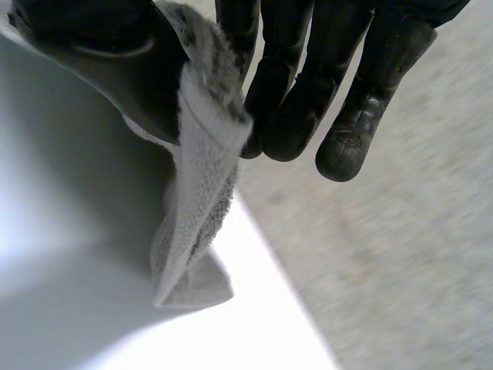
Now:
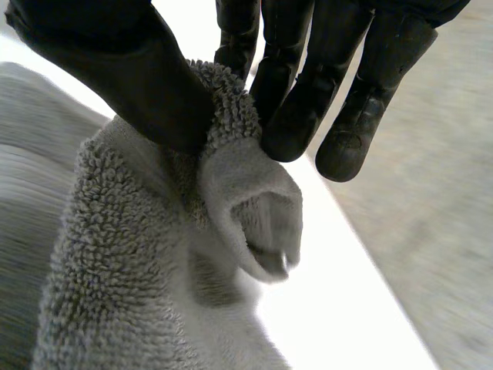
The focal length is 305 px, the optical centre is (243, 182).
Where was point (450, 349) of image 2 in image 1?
[261, 207]
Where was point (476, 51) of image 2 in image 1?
out of view
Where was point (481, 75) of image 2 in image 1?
out of view
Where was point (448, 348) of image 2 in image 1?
[260, 206]
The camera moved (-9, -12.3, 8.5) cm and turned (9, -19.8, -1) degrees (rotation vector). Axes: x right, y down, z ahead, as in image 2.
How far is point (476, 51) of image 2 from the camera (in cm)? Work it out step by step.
Same point in image 1: out of view, so can't triangulate
Depth by eye ≈ 53.8 cm
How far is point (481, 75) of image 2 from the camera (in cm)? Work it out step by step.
Same point in image 1: out of view, so can't triangulate
Depth by eye ≈ 52.7 cm
